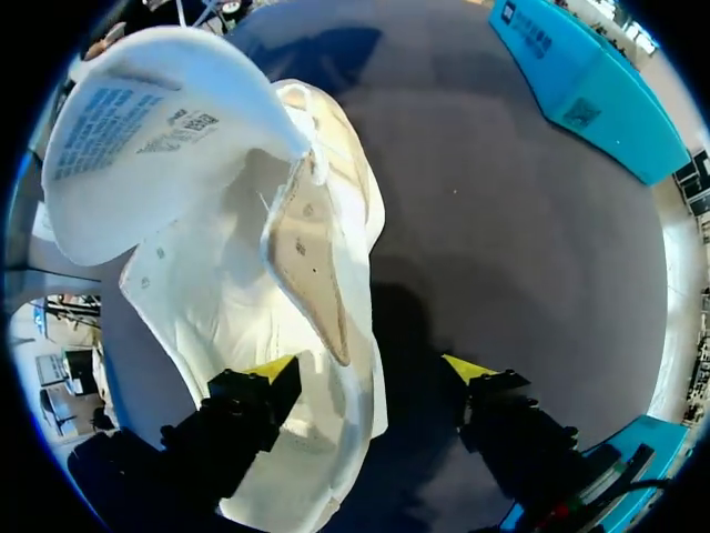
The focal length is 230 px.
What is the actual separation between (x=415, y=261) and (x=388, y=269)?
2.0 cm

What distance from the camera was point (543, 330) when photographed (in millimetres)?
152

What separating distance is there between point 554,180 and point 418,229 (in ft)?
0.528

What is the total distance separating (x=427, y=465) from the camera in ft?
0.470

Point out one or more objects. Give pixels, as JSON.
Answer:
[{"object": "tongue", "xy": [145, 123]}, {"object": "shoe", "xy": [279, 301]}]

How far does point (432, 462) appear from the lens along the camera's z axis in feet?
0.470

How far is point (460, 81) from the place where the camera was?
0.615 feet

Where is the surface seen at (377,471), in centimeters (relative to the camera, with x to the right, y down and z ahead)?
(0.6, 16.8, 14.5)

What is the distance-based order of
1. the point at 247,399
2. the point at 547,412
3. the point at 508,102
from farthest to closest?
the point at 508,102
the point at 547,412
the point at 247,399

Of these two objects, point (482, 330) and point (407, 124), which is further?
point (407, 124)

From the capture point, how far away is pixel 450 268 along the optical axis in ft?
0.535

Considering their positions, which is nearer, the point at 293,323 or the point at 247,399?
the point at 247,399

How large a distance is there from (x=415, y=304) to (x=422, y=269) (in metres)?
0.026

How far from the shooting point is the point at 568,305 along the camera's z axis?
153 mm

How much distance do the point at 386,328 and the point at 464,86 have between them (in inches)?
10.64

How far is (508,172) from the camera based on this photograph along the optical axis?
0.559 feet

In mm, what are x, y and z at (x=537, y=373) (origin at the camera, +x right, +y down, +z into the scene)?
(142, 85, 148)

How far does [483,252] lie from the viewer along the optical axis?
16.3 centimetres
